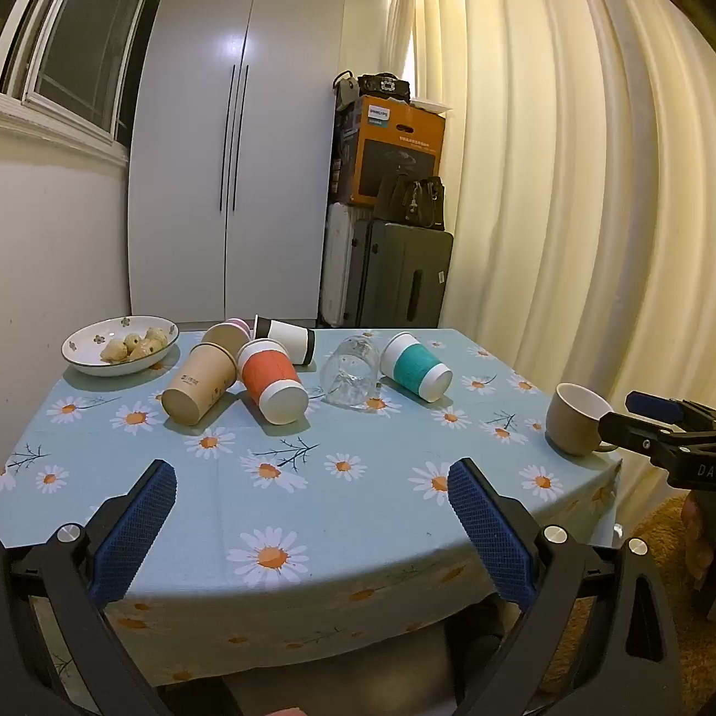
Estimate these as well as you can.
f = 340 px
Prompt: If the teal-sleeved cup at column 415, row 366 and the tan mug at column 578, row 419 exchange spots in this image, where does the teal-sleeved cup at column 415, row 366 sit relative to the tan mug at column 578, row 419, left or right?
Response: Right

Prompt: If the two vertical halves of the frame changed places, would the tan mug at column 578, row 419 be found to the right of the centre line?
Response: No

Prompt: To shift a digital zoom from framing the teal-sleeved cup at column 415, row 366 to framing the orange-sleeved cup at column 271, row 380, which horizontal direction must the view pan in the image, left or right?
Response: Left

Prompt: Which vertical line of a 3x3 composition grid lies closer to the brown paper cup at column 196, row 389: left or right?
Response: Left

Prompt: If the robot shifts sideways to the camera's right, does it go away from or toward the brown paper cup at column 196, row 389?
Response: Away from

